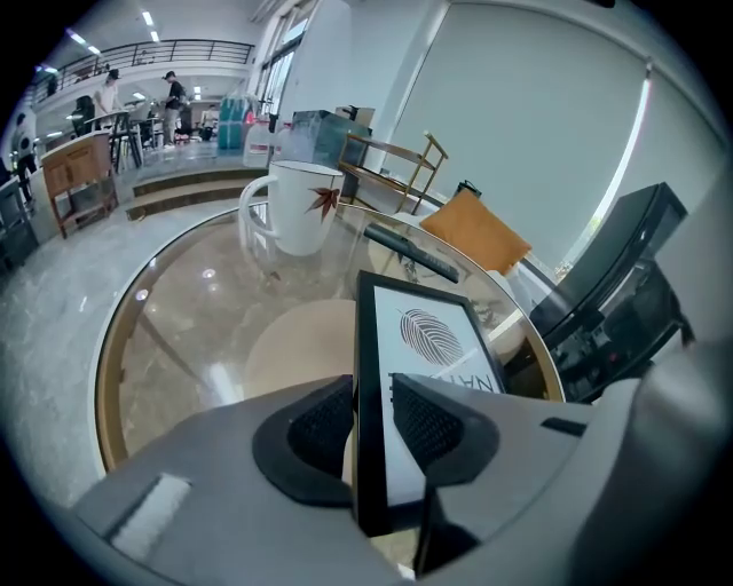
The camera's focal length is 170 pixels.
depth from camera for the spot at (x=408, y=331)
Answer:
0.136 meters
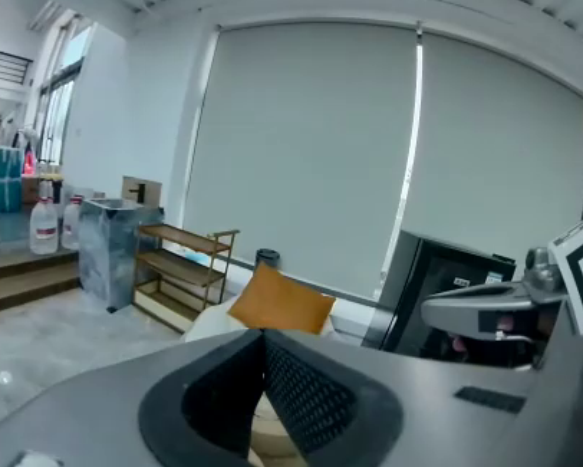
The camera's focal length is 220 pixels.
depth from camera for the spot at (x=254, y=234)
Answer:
1.663 meters
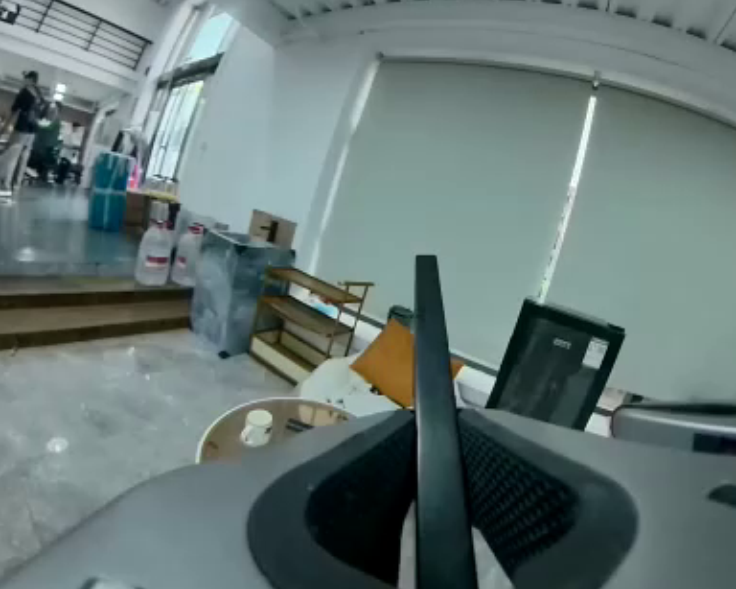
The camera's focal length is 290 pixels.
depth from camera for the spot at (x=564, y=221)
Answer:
1.438 meters
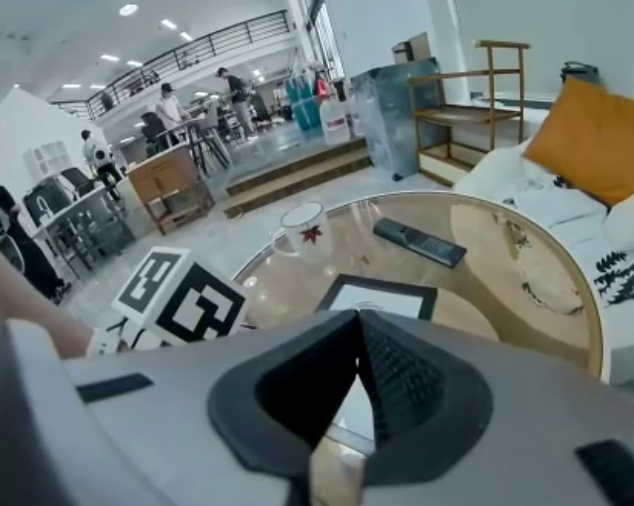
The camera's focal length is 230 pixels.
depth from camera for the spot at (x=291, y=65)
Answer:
3.746 meters
